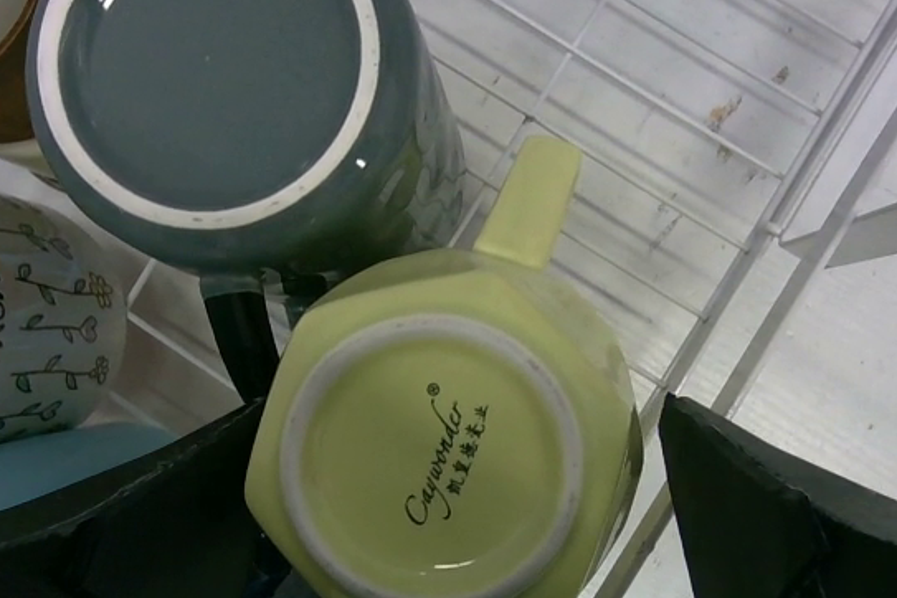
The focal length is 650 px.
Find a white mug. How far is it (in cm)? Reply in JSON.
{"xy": [45, 308], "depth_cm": 18.0}
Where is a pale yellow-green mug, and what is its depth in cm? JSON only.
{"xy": [445, 469], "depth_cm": 10.2}
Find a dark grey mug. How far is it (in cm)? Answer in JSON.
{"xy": [238, 101], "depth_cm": 13.0}
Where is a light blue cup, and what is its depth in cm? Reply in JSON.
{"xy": [4, 476], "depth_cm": 16.6}
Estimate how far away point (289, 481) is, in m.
0.101
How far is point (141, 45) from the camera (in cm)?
13.1
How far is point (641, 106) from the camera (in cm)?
26.1
